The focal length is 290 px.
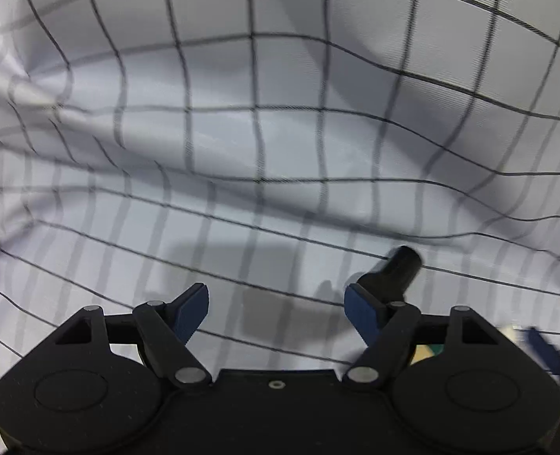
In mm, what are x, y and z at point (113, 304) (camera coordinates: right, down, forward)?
(-126, 59, 190)

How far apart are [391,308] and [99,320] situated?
10.1 cm

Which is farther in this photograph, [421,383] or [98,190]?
[98,190]

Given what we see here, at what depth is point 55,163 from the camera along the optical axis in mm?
194

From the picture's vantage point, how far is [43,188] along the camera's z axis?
0.634 feet

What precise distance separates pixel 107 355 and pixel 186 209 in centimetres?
16.5

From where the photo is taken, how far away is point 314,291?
206mm

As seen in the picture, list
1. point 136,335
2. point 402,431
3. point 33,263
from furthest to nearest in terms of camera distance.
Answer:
point 33,263 → point 136,335 → point 402,431

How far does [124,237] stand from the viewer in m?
0.21

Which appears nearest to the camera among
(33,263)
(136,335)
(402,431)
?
(402,431)

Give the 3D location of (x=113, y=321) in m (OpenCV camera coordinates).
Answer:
(-0.057, 0.033, 0.086)

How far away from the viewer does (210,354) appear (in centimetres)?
18.2

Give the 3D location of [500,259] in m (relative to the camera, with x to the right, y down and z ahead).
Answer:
(0.209, 0.031, 0.219)

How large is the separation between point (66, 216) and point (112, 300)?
84 millimetres

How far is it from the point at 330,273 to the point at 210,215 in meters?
0.10

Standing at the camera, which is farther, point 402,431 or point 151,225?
point 151,225

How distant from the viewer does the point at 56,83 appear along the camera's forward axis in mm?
144

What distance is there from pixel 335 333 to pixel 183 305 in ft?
0.41

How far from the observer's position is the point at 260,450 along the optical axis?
40mm

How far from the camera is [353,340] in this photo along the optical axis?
19.6 cm

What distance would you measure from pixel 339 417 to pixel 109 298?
202 millimetres

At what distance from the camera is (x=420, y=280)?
0.701 feet

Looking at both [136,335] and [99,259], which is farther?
[99,259]
